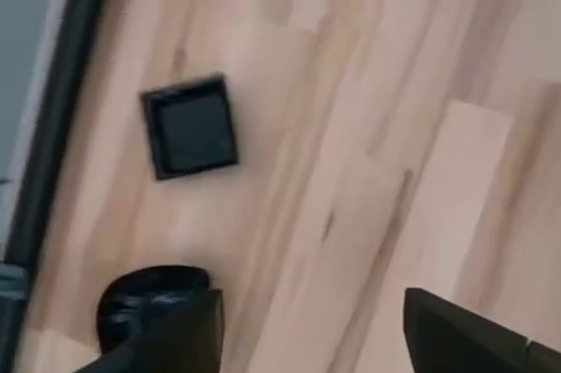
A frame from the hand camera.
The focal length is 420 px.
The distance from the gripper fingertips to the small square plate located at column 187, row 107 is what in meters? Number only.
Answer:
0.225
